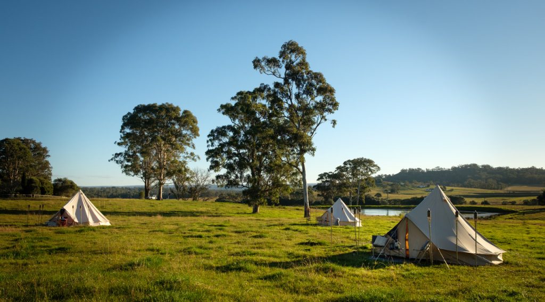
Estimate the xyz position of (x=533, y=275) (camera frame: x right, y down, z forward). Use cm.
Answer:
(878, 417, 1020)

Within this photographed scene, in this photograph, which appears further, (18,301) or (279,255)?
(279,255)

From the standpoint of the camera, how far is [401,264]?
462 inches

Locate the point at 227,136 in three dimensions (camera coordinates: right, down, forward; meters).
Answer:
(-5.80, -1.85, 39.09)

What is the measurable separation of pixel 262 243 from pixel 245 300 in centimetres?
871

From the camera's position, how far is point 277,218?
111ft

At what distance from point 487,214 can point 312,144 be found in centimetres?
3597

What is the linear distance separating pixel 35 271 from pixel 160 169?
4299cm

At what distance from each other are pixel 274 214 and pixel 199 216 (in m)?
9.96

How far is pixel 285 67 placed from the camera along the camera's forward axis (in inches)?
1470

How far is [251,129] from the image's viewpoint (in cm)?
3628

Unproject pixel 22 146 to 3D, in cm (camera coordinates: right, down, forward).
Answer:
(-4895, -83, 5925)

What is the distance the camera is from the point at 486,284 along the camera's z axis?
8.93 metres

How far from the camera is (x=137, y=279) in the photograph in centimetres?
812

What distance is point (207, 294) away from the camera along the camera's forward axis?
721 centimetres

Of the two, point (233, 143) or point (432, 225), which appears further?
point (233, 143)

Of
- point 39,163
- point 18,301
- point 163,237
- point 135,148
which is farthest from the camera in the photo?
point 39,163

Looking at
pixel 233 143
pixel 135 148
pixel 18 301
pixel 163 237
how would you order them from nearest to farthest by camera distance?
pixel 18 301
pixel 163 237
pixel 233 143
pixel 135 148

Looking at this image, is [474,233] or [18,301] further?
[474,233]

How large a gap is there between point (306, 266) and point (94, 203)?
36.3 m

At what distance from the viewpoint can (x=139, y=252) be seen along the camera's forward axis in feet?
40.7

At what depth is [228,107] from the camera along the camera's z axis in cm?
3950

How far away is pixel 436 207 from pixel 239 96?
99.2ft
